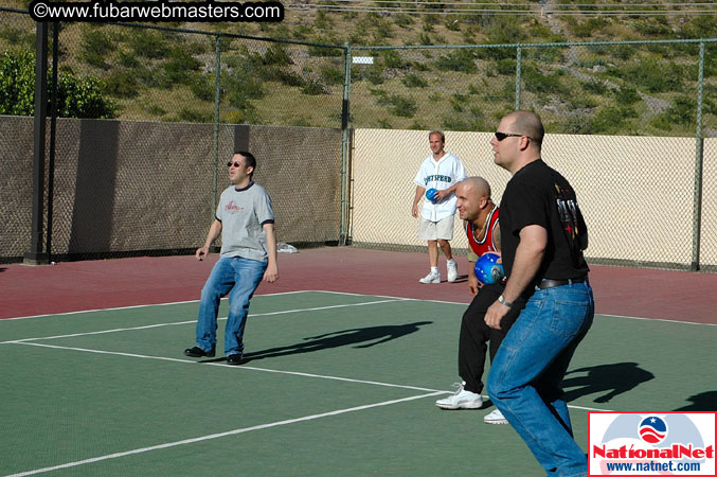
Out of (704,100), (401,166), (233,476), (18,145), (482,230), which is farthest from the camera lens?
(704,100)

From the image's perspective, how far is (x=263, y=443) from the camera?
23.9 ft

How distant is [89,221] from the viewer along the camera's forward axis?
18.9m

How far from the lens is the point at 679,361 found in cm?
1049

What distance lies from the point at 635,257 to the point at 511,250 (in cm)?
1432

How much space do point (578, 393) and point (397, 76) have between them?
37984 mm

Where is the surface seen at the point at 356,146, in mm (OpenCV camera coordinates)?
(-40, -1730, 22812)

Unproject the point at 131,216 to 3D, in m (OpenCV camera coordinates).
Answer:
(-3.65, -0.35, 19.45)

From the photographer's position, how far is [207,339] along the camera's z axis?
10172 millimetres

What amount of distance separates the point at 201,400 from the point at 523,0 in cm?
5988

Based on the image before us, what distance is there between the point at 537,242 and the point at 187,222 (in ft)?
49.6

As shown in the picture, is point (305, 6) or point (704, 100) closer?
point (704, 100)

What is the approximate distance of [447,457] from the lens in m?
7.02

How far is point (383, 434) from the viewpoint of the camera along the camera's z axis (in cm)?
757

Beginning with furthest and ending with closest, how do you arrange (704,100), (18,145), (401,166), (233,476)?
1. (704,100)
2. (401,166)
3. (18,145)
4. (233,476)

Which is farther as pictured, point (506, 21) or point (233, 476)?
point (506, 21)

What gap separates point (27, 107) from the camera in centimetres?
2897

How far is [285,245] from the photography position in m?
21.4

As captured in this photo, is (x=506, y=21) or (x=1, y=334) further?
(x=506, y=21)

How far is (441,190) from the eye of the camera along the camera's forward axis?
53.9 ft

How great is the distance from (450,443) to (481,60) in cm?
4101

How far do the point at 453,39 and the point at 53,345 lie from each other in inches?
1926

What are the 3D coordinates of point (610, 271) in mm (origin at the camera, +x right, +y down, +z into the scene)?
(3925, 519, 18812)
